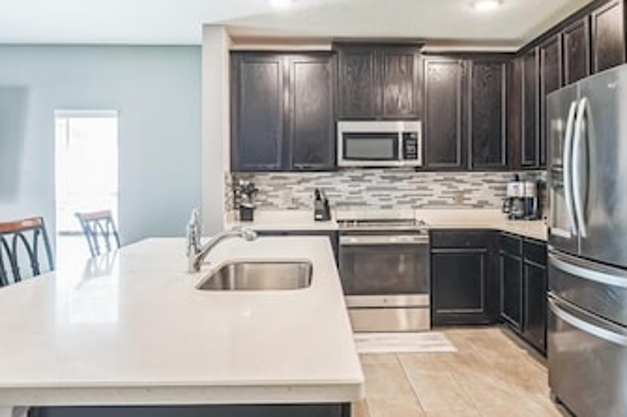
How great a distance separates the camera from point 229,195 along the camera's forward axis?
4698mm

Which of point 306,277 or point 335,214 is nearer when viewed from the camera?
point 306,277

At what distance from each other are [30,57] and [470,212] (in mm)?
4388

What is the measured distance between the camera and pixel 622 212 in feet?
7.20

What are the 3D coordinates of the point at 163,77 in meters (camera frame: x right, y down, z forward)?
(-1.40, -1.23, 5.13)

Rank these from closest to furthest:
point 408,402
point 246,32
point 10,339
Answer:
point 10,339, point 408,402, point 246,32

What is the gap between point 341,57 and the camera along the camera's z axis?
478 centimetres

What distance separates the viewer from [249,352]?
103 centimetres

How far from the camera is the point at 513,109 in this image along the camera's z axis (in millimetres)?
4734

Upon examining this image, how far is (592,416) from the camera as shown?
8.06 ft

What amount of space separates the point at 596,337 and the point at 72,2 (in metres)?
3.97

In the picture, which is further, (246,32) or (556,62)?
(246,32)

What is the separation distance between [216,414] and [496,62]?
14.9ft

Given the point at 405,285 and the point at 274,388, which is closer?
the point at 274,388

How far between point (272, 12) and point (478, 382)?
301cm

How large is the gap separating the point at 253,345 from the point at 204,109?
350 cm

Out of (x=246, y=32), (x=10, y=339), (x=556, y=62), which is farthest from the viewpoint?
(x=246, y=32)

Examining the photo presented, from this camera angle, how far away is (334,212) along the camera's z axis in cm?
511

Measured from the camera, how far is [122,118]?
5.13 m

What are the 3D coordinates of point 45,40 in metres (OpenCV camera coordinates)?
(-2.40, -1.52, 4.96)

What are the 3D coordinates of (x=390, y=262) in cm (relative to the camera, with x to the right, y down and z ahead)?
(65, 46, 447)

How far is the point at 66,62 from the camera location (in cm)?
513

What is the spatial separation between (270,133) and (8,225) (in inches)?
103
